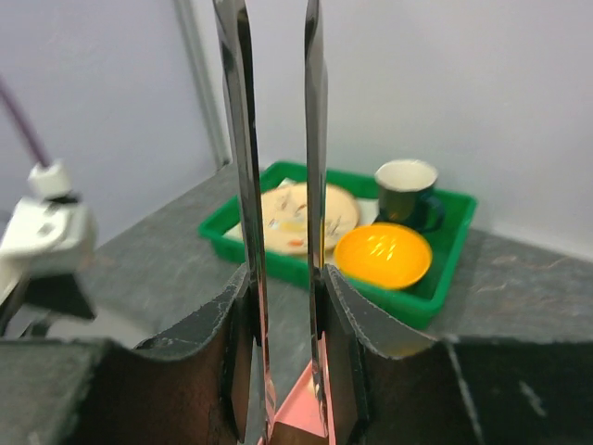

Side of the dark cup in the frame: right.
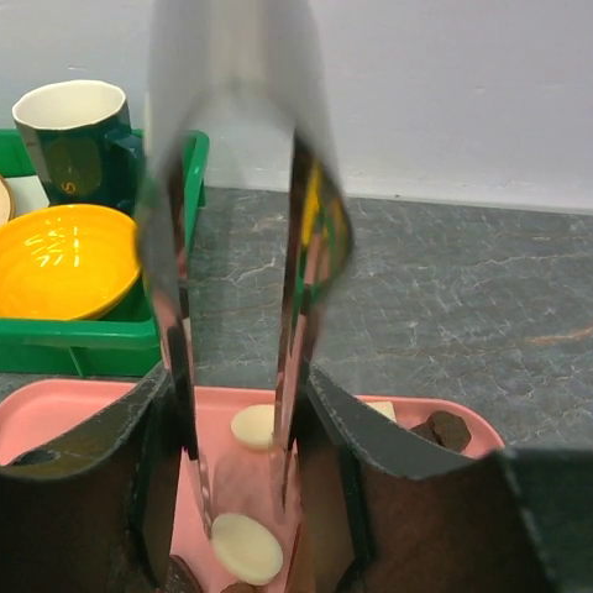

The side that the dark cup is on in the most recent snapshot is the left.
